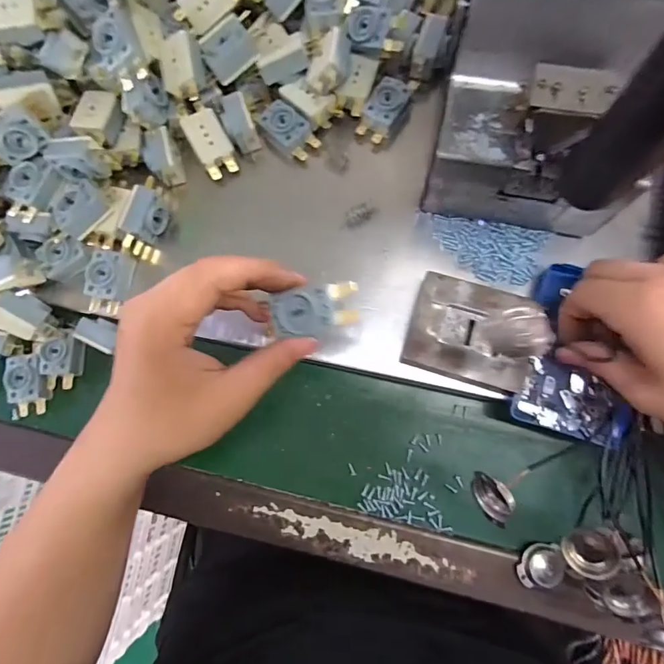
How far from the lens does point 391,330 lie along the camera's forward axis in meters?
0.330

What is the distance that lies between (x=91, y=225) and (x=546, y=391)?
0.357 metres

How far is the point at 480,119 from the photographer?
26.5 cm

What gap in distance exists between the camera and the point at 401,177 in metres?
0.354

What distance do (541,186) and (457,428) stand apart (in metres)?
0.176

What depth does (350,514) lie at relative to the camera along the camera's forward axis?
0.323 metres

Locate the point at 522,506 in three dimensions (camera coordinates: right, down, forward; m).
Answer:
(0.141, 0.129, 0.323)

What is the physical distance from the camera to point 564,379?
12.08 inches

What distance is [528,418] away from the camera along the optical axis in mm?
302

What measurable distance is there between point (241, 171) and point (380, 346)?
0.612 feet

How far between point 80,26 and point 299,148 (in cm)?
18.3

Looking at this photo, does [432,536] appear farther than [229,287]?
Yes

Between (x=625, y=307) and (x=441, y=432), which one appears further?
(x=441, y=432)

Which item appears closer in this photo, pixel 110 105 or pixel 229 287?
pixel 229 287

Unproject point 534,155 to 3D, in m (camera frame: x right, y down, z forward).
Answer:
(0.119, -0.103, 0.259)

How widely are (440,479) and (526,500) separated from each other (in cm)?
6.4

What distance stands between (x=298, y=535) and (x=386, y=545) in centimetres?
6.5

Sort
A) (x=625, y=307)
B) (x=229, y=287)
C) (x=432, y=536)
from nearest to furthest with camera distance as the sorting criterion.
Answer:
(x=229, y=287) → (x=625, y=307) → (x=432, y=536)

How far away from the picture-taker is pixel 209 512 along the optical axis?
0.331 meters

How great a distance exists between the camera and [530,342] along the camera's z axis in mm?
206

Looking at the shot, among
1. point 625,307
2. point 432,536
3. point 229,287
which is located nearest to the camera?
point 229,287

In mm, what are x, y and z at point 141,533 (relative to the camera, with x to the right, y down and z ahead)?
(-381, 404, 860)

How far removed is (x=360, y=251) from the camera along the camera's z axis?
34.1 centimetres
